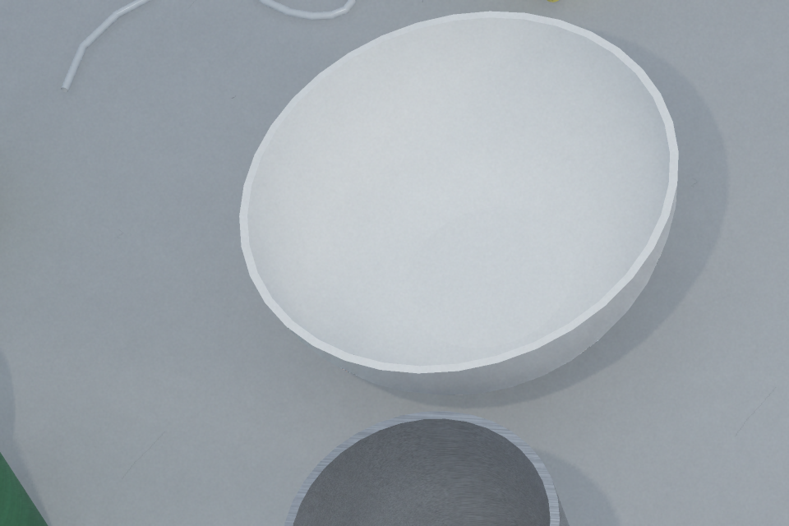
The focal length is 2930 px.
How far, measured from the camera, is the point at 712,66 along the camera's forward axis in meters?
1.113

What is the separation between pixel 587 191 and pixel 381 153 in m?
0.079

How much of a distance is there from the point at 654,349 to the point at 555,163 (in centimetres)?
8.8

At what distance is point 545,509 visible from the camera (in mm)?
966

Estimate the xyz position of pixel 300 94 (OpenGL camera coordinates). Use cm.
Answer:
(-3.4, 6.2, -107.2)

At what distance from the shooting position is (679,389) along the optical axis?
1.032 meters

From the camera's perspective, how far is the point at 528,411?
1041mm

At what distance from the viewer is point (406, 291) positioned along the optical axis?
3.543ft

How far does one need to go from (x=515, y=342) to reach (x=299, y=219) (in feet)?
0.304

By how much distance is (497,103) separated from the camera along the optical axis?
1.093 m

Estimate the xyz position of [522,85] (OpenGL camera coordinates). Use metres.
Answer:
(0.047, 0.066, -1.086)

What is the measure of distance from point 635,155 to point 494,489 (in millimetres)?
147

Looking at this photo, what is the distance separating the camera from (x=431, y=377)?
38.99 inches

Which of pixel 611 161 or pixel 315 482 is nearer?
pixel 315 482

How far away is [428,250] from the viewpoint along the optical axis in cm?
108.9

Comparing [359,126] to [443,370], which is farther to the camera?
[359,126]

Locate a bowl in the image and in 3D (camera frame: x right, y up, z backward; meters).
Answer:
(462, 201), at (0.025, 0.023, -1.097)

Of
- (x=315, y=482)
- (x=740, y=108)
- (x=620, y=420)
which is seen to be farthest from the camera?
(x=740, y=108)
